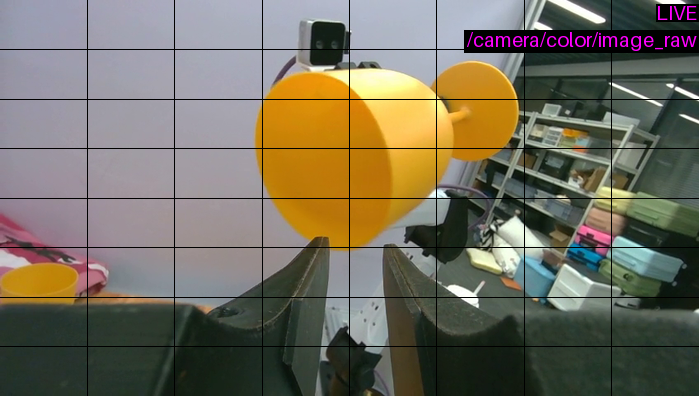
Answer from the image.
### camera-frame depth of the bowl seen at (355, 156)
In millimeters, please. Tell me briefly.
139 mm, roughly.

